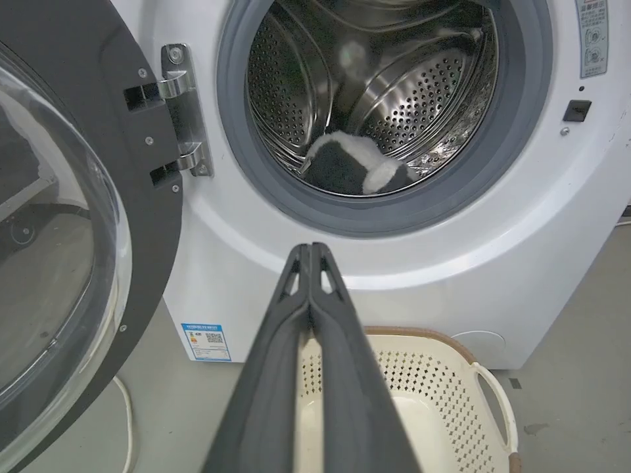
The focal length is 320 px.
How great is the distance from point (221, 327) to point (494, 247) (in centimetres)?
43.3

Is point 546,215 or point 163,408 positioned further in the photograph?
point 163,408

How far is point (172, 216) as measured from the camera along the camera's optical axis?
0.341 meters

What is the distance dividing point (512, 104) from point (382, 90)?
1.218ft

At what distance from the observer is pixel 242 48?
1.002 ft

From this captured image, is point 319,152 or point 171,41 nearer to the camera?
point 171,41

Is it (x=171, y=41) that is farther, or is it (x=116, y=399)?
(x=116, y=399)

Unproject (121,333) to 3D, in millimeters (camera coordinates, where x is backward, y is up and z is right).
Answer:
(-328, -101, -202)

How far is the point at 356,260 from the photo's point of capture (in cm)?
46.1

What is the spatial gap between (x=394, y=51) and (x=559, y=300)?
1.718 feet

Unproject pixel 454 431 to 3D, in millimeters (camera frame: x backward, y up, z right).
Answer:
(-497, -301, 212)

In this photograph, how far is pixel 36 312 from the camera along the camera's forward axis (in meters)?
0.270

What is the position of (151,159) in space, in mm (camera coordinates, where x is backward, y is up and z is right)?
(-298, 73, -157)

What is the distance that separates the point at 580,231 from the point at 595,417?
0.381 meters

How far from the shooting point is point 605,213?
0.378 m

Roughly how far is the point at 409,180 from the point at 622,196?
0.248 meters

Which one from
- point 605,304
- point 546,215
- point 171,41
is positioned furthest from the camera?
point 605,304

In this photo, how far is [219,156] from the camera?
0.377m

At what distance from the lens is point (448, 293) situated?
46.7 centimetres

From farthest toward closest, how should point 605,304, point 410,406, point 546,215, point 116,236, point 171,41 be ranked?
point 605,304 → point 410,406 → point 546,215 → point 171,41 → point 116,236

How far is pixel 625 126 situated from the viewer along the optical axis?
0.317 meters

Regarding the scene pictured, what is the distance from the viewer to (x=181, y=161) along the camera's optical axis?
0.335 m

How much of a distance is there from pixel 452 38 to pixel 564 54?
1.145 feet
